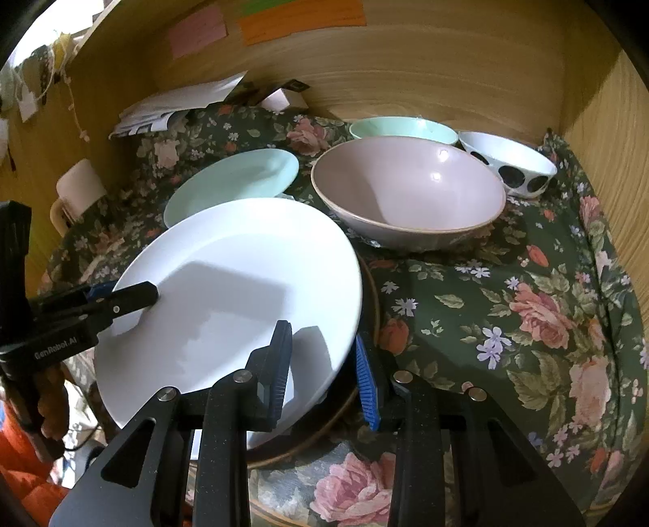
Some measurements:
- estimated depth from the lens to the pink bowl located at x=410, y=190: 0.23 meters.
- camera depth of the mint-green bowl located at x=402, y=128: 0.33 meters.
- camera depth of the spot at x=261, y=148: 0.34 meters.
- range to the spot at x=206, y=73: 0.34 meters.
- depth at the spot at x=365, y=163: 0.23 meters.
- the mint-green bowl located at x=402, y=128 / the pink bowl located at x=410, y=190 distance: 0.17 meters.
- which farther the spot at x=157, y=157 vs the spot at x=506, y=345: The spot at x=157, y=157.
